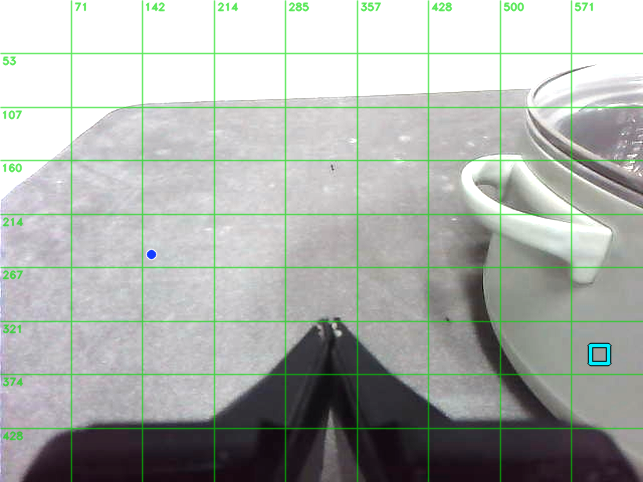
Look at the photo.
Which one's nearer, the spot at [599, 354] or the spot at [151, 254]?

spot at [599, 354]

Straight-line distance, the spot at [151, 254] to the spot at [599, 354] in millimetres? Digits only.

319

